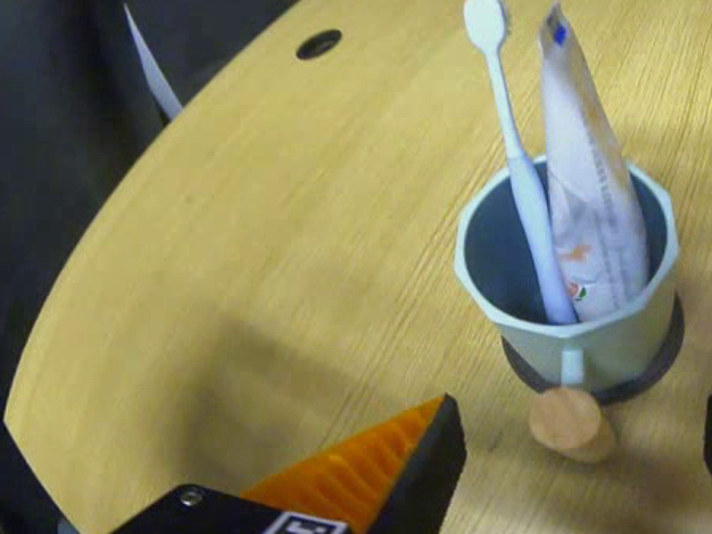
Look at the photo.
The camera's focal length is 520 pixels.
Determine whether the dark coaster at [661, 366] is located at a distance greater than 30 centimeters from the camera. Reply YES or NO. NO.
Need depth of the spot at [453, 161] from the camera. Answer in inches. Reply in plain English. The estimated depth of the spot at [453, 161] from the camera is 13.8 inches.
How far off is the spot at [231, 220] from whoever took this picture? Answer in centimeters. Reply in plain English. The spot at [231, 220] appears at a camera distance of 43.6 centimeters.
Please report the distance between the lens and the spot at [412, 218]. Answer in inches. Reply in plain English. The spot at [412, 218] has a depth from the camera of 13.3 inches.
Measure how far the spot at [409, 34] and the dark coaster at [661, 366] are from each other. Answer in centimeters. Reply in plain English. The actual distance between the spot at [409, 34] and the dark coaster at [661, 366] is close to 42.0 centimeters.
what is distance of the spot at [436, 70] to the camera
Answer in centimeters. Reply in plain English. The range from the camera to the spot at [436, 70] is 41.8 centimeters.
